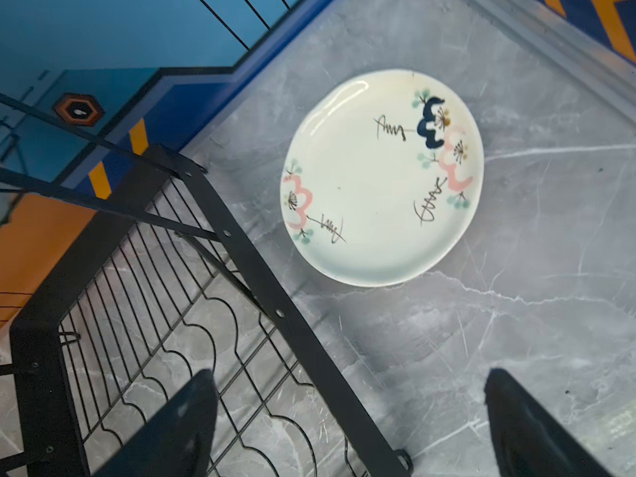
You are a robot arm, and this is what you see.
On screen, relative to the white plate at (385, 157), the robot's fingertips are lower.
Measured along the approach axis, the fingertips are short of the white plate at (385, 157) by 242 mm.
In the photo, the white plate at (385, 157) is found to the right of the gripper.
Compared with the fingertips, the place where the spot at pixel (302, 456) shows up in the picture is lower.
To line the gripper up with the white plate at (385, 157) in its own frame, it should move 38 mm to the right and 24 mm down.
